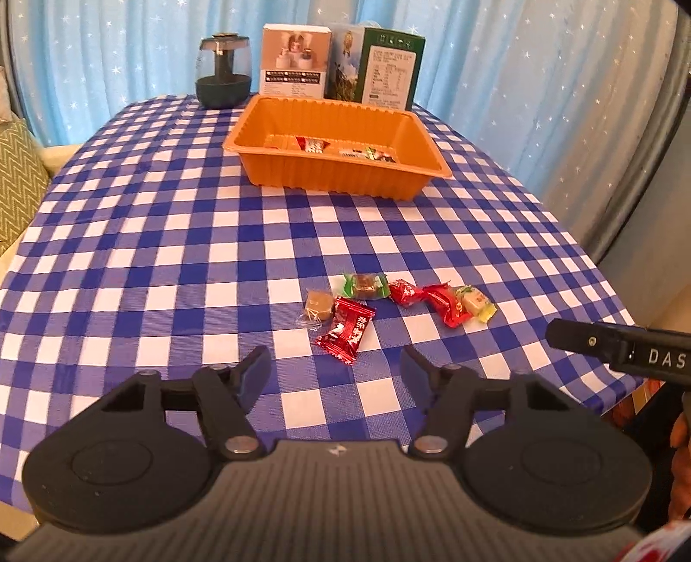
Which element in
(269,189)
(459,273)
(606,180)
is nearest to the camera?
(459,273)

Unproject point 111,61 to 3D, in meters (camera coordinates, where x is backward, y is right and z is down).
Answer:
(-0.683, -0.740, -0.695)

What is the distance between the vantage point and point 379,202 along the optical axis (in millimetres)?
401

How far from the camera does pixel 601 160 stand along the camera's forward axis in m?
0.848

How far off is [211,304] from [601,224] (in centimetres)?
140.6

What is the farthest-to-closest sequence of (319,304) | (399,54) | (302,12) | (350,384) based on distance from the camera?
1. (302,12)
2. (399,54)
3. (319,304)
4. (350,384)

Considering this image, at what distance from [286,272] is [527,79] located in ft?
3.161

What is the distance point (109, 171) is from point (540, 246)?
0.643m

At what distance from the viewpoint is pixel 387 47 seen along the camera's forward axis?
18.55 inches

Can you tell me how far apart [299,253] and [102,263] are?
0.210 meters

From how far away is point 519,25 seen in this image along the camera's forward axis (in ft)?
1.992

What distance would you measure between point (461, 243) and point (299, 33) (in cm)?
49.2

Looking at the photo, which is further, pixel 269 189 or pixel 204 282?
pixel 269 189

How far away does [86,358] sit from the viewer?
197mm

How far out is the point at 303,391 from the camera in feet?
0.717

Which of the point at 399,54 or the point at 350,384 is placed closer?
the point at 350,384

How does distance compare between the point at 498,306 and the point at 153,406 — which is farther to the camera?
the point at 498,306

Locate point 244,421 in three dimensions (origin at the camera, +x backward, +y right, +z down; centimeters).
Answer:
(-6.7, -2.2, 3.5)

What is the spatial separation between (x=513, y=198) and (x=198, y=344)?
511mm

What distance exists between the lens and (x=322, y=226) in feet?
1.152

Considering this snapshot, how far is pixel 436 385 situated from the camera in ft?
0.306

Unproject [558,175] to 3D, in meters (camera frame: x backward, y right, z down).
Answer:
(-1.001, 0.872, -0.385)

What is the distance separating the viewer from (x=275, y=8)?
2.239 feet
